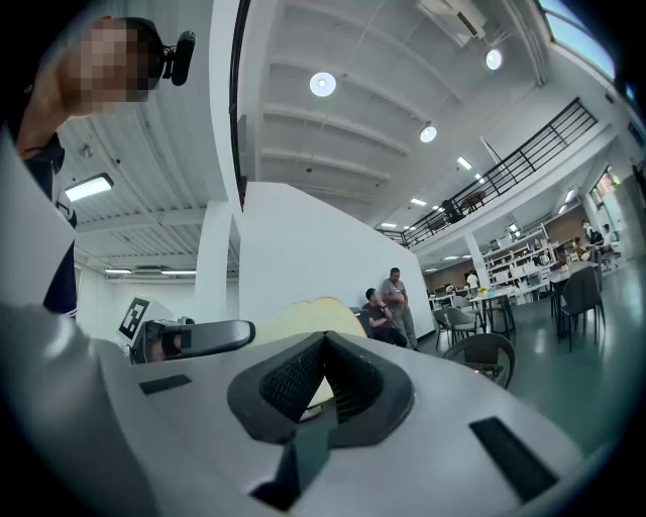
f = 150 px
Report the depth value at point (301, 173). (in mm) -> 5438mm
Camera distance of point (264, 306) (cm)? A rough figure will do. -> 203cm
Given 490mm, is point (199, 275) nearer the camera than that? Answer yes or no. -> no
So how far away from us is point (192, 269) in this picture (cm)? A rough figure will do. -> 367cm
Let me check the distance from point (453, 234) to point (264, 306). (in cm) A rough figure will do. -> 541cm
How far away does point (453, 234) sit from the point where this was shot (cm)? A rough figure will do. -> 391cm
